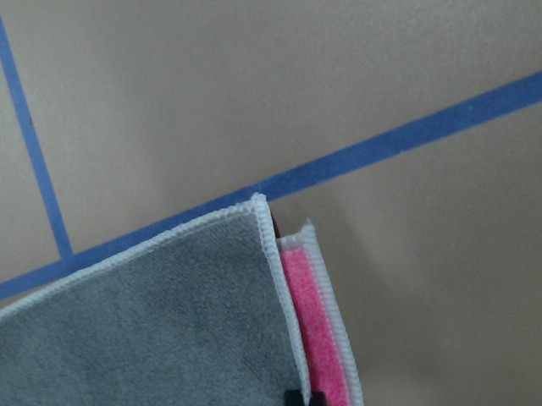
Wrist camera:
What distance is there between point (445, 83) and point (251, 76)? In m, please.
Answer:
Straight line: 0.081 meters.
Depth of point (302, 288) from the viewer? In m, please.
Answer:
I'd say 0.168 meters.
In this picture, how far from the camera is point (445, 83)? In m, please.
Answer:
Roughly 0.149 meters from the viewpoint.
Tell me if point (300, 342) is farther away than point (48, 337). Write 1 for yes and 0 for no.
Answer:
0
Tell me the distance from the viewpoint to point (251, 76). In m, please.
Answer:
About 0.176 meters.
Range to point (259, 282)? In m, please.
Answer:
Somewhere near 0.173 meters.
